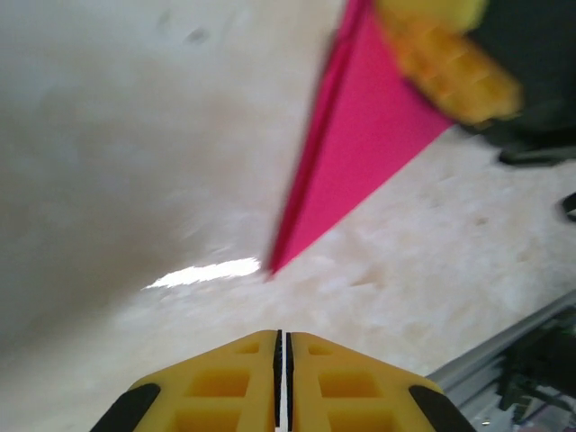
<question>I need to know if the surface at (x=355, y=248) is closer than 100 millimeters to the camera. Write 1 for yes and 0 for no.</question>
<answer>0</answer>
<question>I need to know if the surface at (x=195, y=344) is closer than 300 millimeters to the camera. Write 1 for yes and 0 for no.</question>
<answer>1</answer>
<question>I need to know if the surface at (x=326, y=68) is closer than 200 millimeters to the camera. Write 1 for yes and 0 for no.</question>
<answer>1</answer>
<question>I need to know if the surface at (x=240, y=321) is closer than 60 millimeters to the camera. Write 1 for yes and 0 for no.</question>
<answer>0</answer>
<question>I need to know if the surface at (x=237, y=329) is closer than 70 millimeters to the camera. Write 1 for yes and 0 for no.</question>
<answer>0</answer>
<question>I need to know if the surface at (x=175, y=193) is closer than 200 millimeters to the camera. Write 1 for yes and 0 for no.</question>
<answer>1</answer>
<question>depth from camera for the surface at (x=49, y=217)
No need to be exact.</question>
<answer>89 millimeters</answer>
